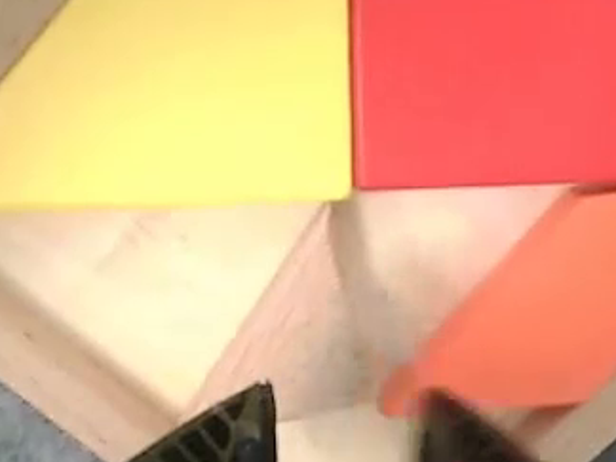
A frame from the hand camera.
- How far away from the viewer does pixel 556,288 sit (centimetres)? Leave out the unit.
= 13.8
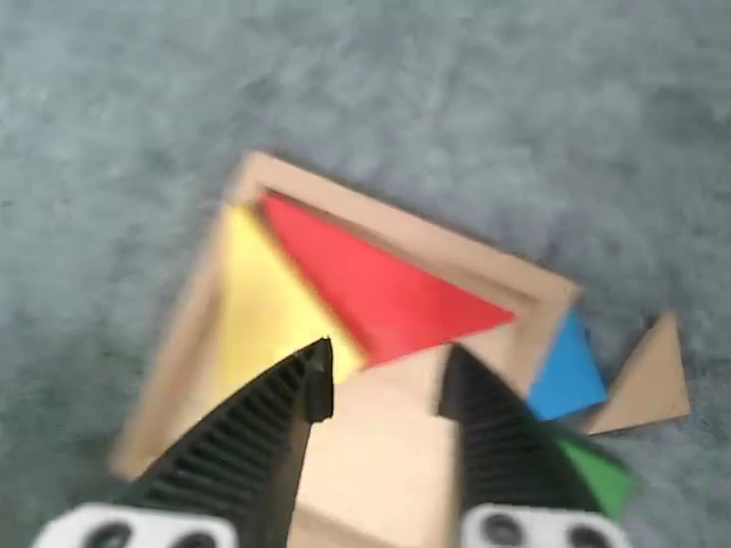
- How far away from the viewer does the red triangle at 376,290 sit (centimetres)? Leave out the unit.
= 17.3
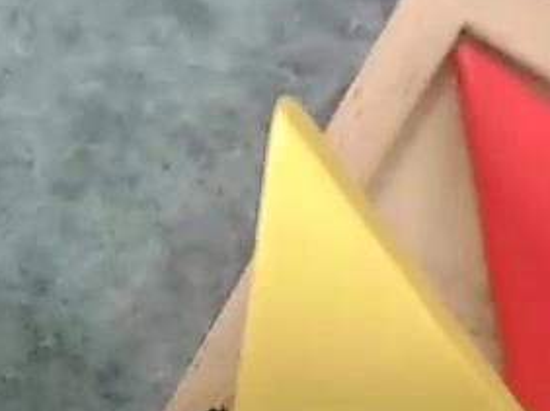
- How far away from the viewer does pixel 168,186 sit (centimetres)? Leave out the unit.
= 15.1
